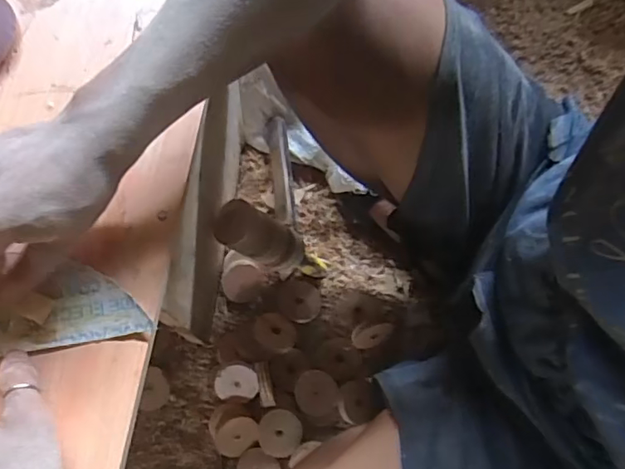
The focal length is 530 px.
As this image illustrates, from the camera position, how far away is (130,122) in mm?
296

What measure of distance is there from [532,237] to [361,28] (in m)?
0.202

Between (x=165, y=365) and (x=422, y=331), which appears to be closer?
(x=165, y=365)

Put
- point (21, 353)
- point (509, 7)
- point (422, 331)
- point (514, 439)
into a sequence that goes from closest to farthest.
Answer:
point (21, 353) → point (514, 439) → point (422, 331) → point (509, 7)

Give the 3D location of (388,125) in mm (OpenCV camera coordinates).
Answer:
(60, -87, 432)

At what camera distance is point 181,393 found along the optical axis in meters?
0.626

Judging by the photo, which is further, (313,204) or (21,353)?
(313,204)

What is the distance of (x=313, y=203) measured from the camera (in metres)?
0.702

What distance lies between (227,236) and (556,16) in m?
0.639

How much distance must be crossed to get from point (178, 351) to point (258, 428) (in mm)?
134

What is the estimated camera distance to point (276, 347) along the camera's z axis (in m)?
0.629

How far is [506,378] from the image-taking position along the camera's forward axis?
41.4 centimetres

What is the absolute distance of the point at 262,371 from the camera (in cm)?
59.9

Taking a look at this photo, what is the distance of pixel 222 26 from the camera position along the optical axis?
0.297 m

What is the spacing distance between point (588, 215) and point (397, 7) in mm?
203

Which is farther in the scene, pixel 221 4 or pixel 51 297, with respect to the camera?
pixel 51 297

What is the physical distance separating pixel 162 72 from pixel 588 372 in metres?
0.308

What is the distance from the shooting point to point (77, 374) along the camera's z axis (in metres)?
0.334

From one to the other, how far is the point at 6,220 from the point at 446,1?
348 millimetres

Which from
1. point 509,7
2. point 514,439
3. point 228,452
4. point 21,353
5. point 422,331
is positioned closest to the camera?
point 21,353

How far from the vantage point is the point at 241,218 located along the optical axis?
54.2 cm

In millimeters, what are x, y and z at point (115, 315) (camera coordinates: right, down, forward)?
(-132, 55, 341)

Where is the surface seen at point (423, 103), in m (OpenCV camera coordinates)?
(0.086, -0.102, 0.422)
